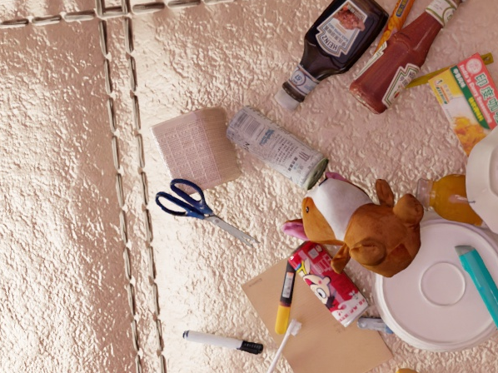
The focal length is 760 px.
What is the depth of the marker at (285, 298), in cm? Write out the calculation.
Edges: (290, 262), (278, 334)
Actual span across the line of sight ≈ 10.9 cm
Span in the image = sqrt((290 - 278)^2 + (334 - 262)^2) = 73 px
Distance from the camera = focal length * actual span / span in the image = 760 * 10.9 / 73 = 113.5 cm
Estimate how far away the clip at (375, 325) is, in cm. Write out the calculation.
Edges: (356, 324), (393, 332)
Actual span across the line of sight ≈ 5.5 cm
Span in the image = sqrt((393 - 356)^2 + (332 - 324)^2) = 38 px
Distance from the camera = focal length * actual span / span in the image = 760 * 5.5 / 38 = 110.0 cm
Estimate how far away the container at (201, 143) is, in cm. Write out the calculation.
Edges: (184, 114), (211, 188)
Actual span across the line of sight ≈ 11.5 cm
Span in the image = sqrt((211 - 184)^2 + (188 - 114)^2) = 79 px
Distance from the camera = focal length * actual span / span in the image = 760 * 11.5 / 79 = 110.6 cm
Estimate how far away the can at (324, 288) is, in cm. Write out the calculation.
Edges: (299, 246), (359, 317)
Actual span across the line of sight ≈ 13.5 cm
Span in the image = sqrt((359 - 299)^2 + (317 - 246)^2) = 93 px
Distance from the camera = focal length * actual span / span in the image = 760 * 13.5 / 93 = 110.3 cm
